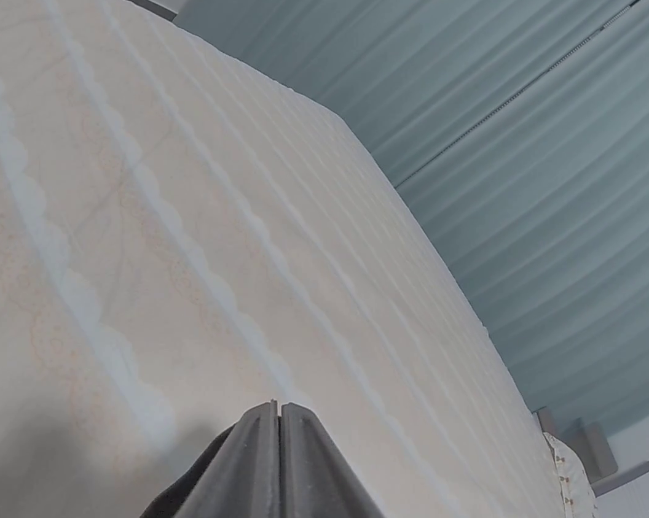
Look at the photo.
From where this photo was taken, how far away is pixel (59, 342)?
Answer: 9.4 cm
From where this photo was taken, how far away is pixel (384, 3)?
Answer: 118.5 cm
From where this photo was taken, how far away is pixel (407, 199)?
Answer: 134.2 cm
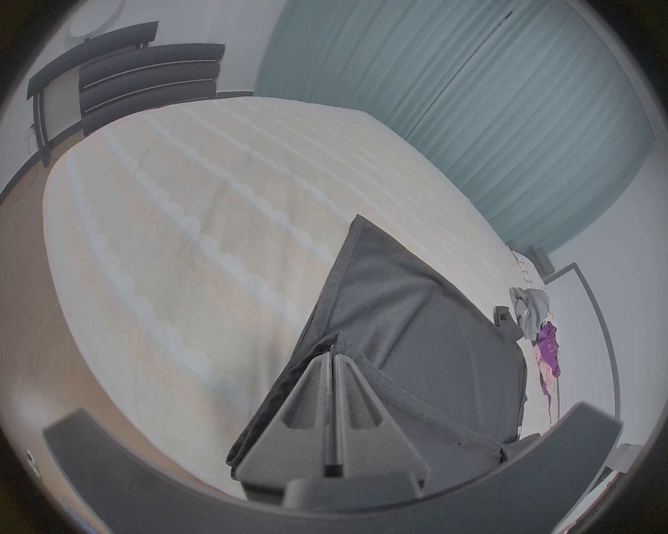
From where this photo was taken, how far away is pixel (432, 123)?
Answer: 100.4 cm
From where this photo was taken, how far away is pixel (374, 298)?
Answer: 19.2 cm
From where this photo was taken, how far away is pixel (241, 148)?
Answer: 22.7 cm
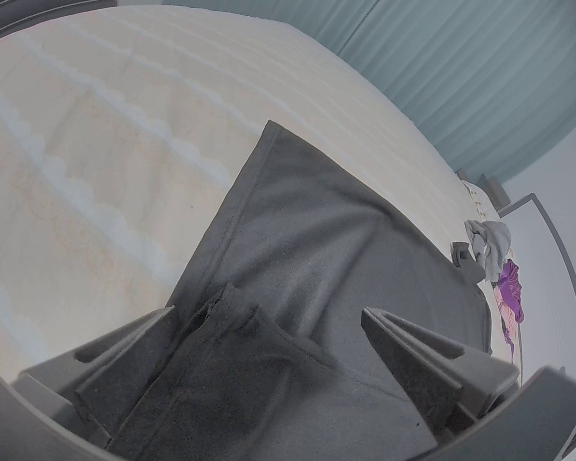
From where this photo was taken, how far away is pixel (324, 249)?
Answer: 15.5 cm
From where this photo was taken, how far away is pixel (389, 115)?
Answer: 60.7 cm
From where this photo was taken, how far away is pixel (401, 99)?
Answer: 113.2 cm
